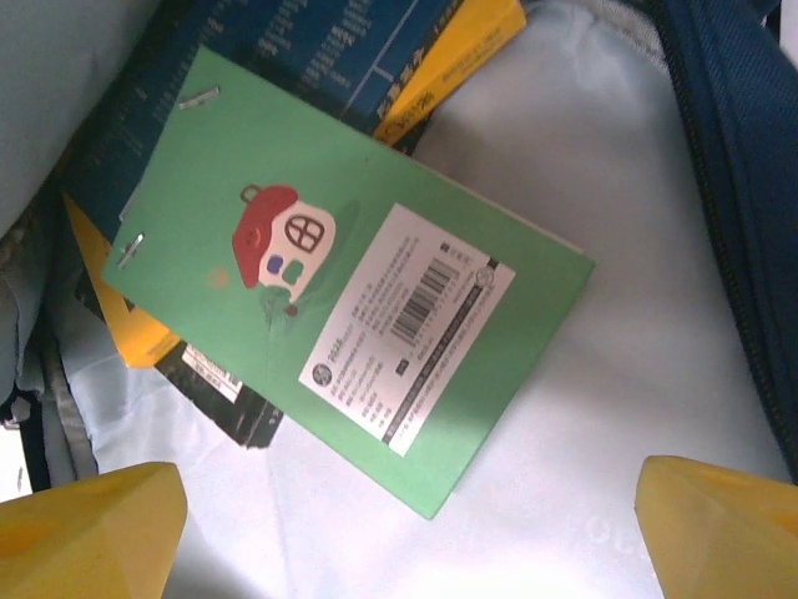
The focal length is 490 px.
Need the vertical delta between the gripper's pointing axis and the little red-roofed house located at column 289, row 237 in tool coordinates. Give it in mm. Just the number. Positive means up. 21
The flat yellow-orange book located at column 455, row 50 — depth (mm)? Just the number. 160
What left-right and up-down translation of the end effector aligns it with the flat dark blue book located at column 312, row 56, leaving depth alone (mm)? Just the number. Count right and up as positive. [-32, 73]
Work out how far the flat dark blue book located at column 312, row 56 is from the camera's viewpoint. Give it in mm. Just the number. 168
distance left right from fingers to the flat yellow-orange book located at column 455, row 50 (mm)? Just the number. Count right as positive. 16
Is the white label located at column 225, row 387 less than 200 mm from where the fingers end? Yes.
